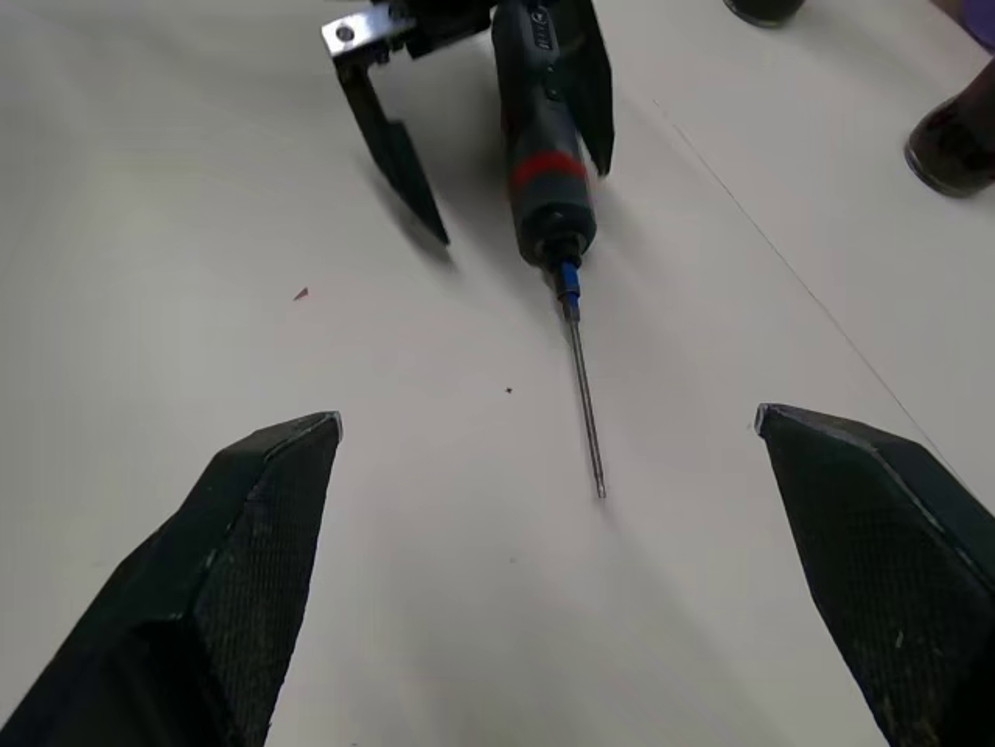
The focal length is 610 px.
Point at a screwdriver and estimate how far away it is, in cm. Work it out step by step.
Location: (548, 175)
Edges: (523, 255), (590, 242)
Span in pixels = √((590 − 523)² + (255 − 242)²) = 68 px
True span ≈ 3.0 cm
Distance from the camera = focal length × true span / span in pixels = 610 × 3.0 / 68 = 26.9 cm
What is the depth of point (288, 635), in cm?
7.7
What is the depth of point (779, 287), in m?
0.321
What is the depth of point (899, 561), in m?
0.067
